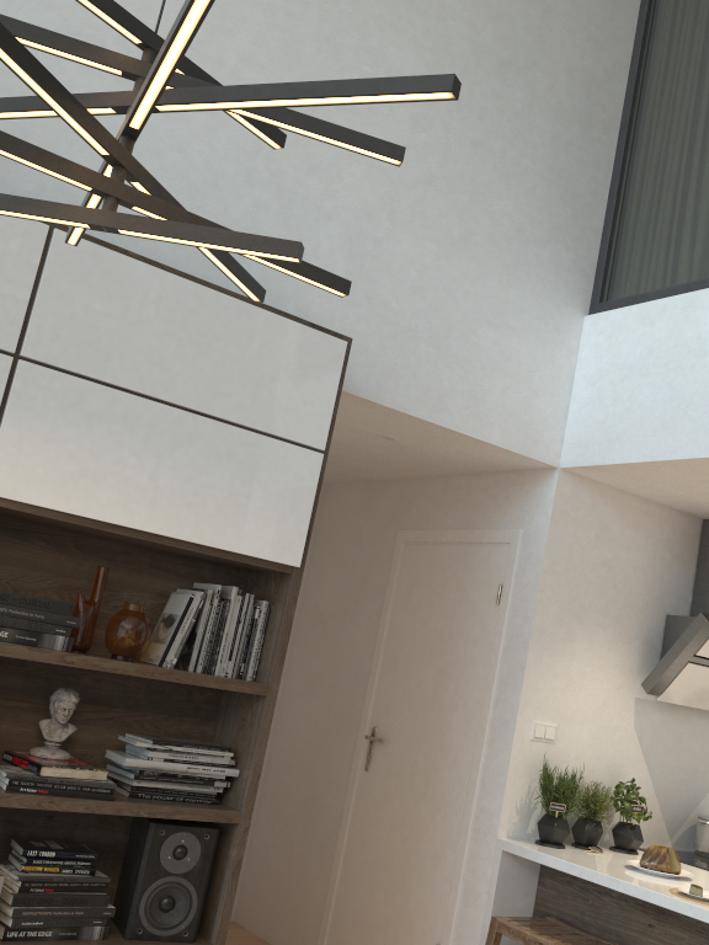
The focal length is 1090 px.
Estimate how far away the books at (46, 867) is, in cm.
319.9
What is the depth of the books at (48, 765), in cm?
320.5
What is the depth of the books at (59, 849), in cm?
322.1
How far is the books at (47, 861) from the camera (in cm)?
320.4
